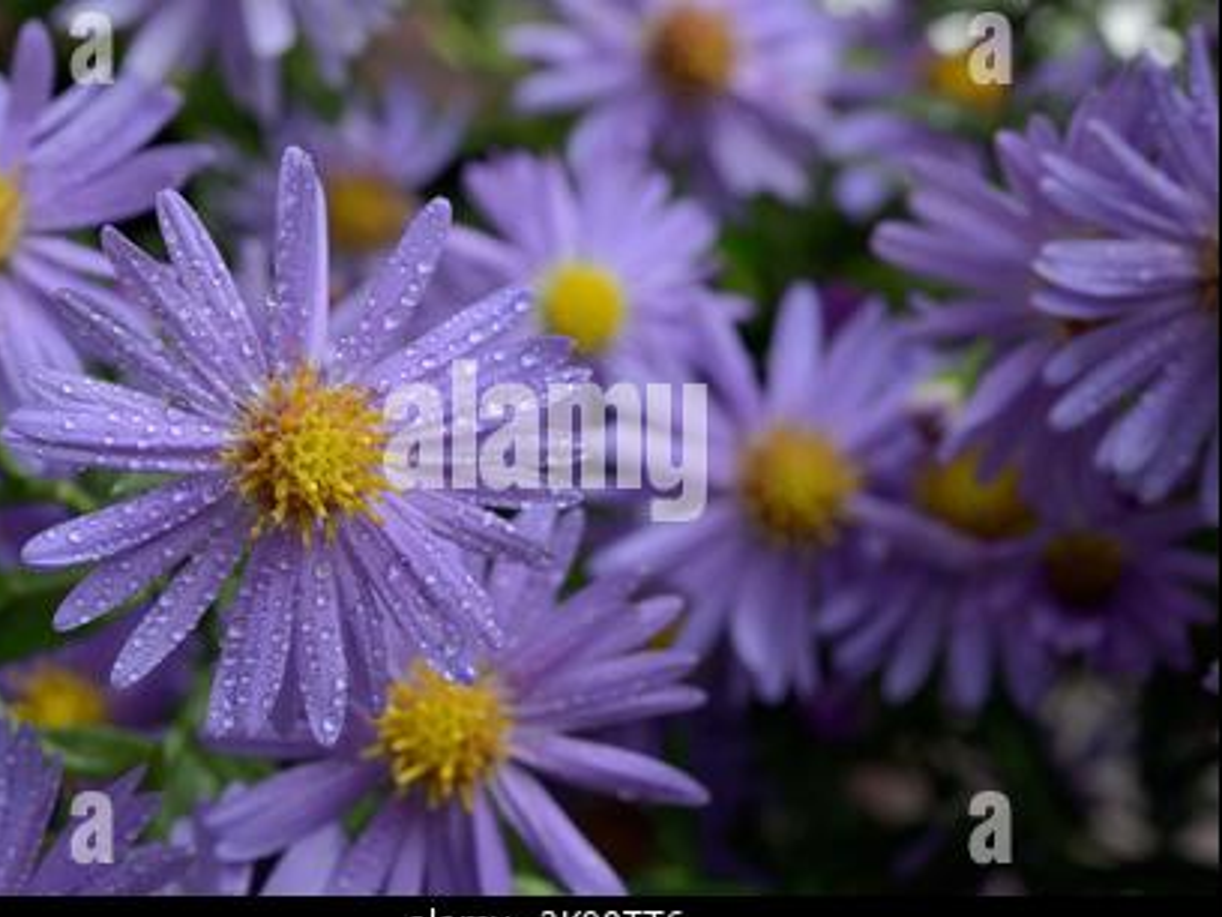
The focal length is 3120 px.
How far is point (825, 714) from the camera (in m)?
0.284
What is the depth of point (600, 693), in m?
0.231
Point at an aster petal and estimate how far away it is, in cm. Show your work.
Pixel: (124, 522)
Edges: (25, 561), (226, 486)
Size in pixels = sqrt((226 - 25)^2 + (561 - 486)^2) = 215 px
Real size ≈ 1.4 cm
Distance from the camera = focal length * real size / size in pixels = 3120 * 1.4 / 215 = 20.3 cm
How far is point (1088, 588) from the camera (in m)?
0.263
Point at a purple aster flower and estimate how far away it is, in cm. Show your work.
Pixel: (283, 462)
Edges: (289, 151), (318, 738)
Size in pixels = sqrt((318 - 289)^2 + (738 - 151)^2) = 588 px
Real size ≈ 3.9 cm
Distance from the camera = focal length * real size / size in pixels = 3120 * 3.9 / 588 = 20.7 cm
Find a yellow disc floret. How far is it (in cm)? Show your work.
Pixel: (309, 454)
Edges: (262, 528), (351, 388)
Size in pixels = sqrt((351 - 262)^2 + (528 - 388)^2) = 166 px
Real size ≈ 1.1 cm
Distance from the camera = focal length * real size / size in pixels = 3120 * 1.1 / 166 = 20.7 cm
